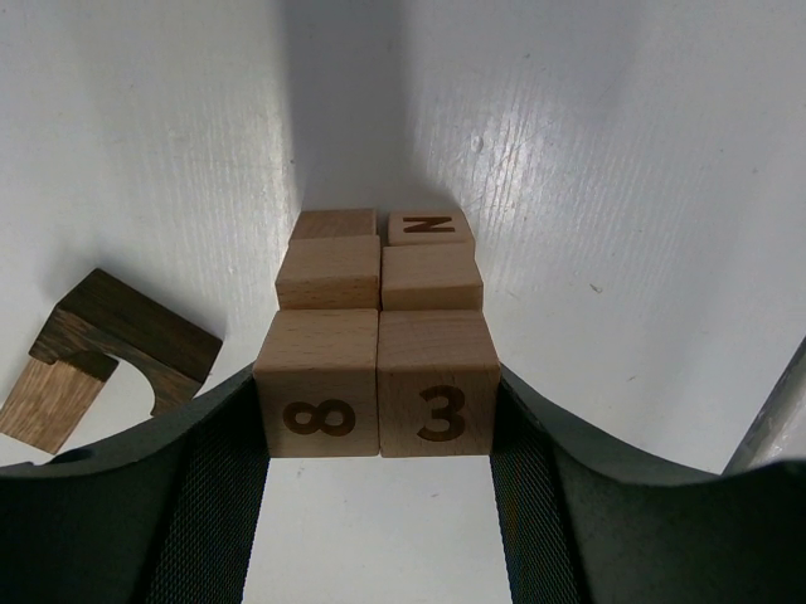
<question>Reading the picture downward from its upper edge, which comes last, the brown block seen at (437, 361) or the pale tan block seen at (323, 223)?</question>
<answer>the brown block</answer>
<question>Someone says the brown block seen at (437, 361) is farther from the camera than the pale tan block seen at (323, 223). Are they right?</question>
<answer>no</answer>
